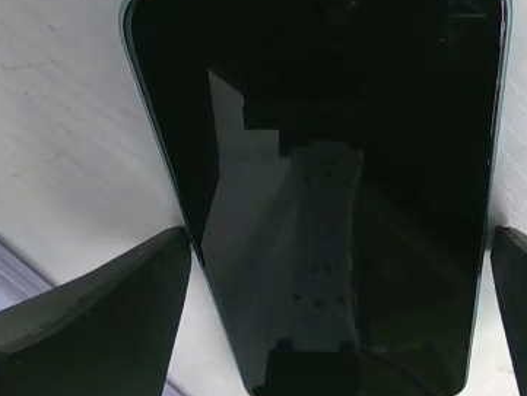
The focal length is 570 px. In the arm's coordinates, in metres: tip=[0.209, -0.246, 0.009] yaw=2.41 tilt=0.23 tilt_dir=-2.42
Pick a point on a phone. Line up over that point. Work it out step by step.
Phone: at (321, 88)
Spot straight below the gripper: (329, 244)
Gap right in the picture ≈ -0.001 m
Gap up in the picture ≈ 0.052 m
Picture right, in the arm's axes = (cos(yaw), sin(yaw)) = (cos(2.41), sin(2.41)) = (-0.744, 0.668)
Picture up, in the arm's axes = (-sin(yaw), cos(yaw)) = (-0.668, -0.744)
Move = gap right × picture right + gap up × picture up = -0.001 × (-0.744, 0.668) + 0.052 × (-0.668, -0.744) = (-0.034, -0.039) m
New position = tip + move = (0.209, -0.246) + (-0.034, -0.039) = (0.175, -0.285) m
Length of the move = √((-0.034)² + (-0.039)²) = 0.052 m
Already lined up (within 0.02 m)? 0.052 ≥ 0.02, so no
